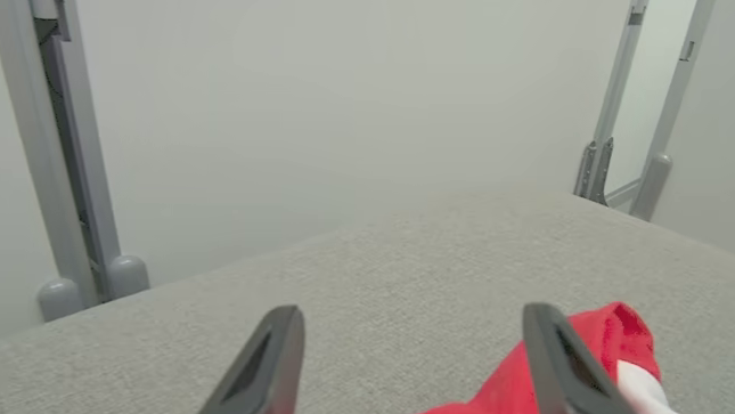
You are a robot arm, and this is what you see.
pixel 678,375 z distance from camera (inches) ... 12
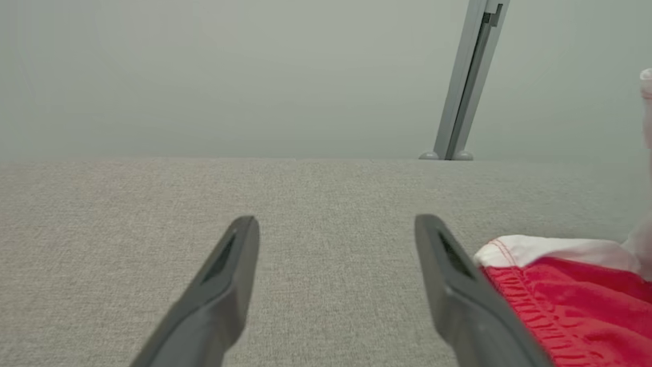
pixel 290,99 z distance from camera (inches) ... 26
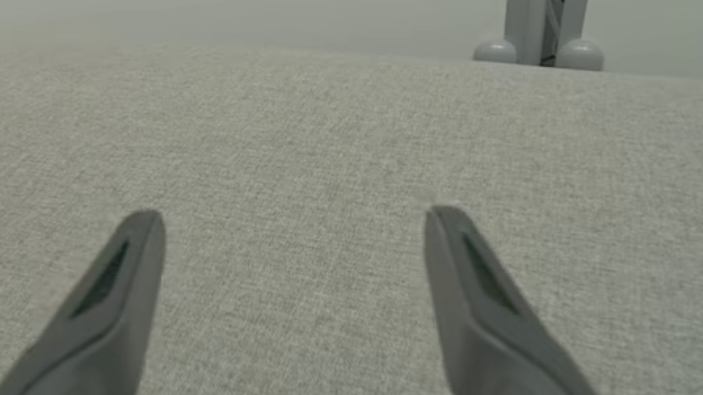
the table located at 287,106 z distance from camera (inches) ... 11
